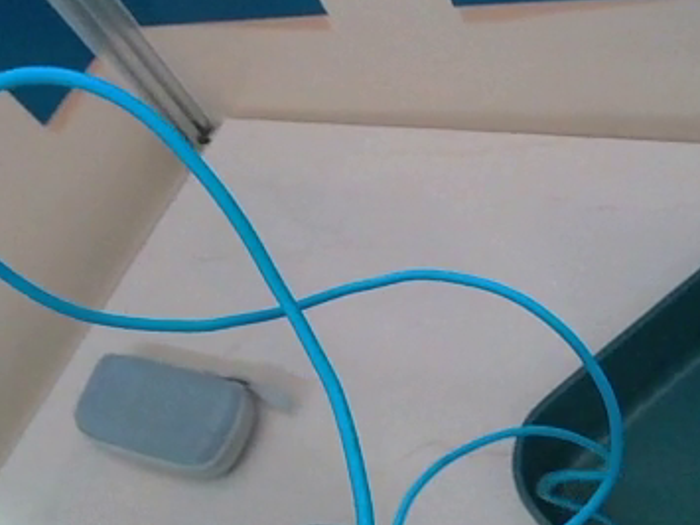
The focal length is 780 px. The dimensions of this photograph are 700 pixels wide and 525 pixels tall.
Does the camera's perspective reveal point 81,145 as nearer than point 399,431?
No

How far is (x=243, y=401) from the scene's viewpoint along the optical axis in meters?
0.604

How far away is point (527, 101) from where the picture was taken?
2.172ft

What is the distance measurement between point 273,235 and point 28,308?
0.274 meters

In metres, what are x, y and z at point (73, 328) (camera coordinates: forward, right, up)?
(0.844, -0.302, -0.073)

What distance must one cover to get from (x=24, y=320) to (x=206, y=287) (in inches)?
8.26

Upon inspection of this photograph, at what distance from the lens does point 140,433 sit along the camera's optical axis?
62.0 centimetres

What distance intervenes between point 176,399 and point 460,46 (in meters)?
0.369

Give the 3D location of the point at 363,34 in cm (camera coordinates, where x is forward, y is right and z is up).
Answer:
(68.6, 1.2, 19.7)

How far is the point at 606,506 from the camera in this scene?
46.7 centimetres

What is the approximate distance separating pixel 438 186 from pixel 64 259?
16.21 inches

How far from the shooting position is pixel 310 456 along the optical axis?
0.583 m

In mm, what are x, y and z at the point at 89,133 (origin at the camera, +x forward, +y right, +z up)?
(836, -278, 137)

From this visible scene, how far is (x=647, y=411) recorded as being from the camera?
49.0 centimetres

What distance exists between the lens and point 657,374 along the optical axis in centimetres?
49.0

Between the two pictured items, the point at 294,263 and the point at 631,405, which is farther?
the point at 294,263

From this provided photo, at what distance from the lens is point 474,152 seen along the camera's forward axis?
0.695 m

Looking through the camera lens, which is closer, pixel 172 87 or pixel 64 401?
pixel 64 401

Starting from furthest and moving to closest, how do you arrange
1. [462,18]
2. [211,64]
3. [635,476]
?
[211,64] > [462,18] > [635,476]

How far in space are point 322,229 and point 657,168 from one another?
0.293 metres

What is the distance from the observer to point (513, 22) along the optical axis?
60.0 centimetres

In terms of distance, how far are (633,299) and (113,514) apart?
44.6 cm

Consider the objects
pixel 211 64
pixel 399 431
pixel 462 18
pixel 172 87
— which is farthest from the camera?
pixel 172 87
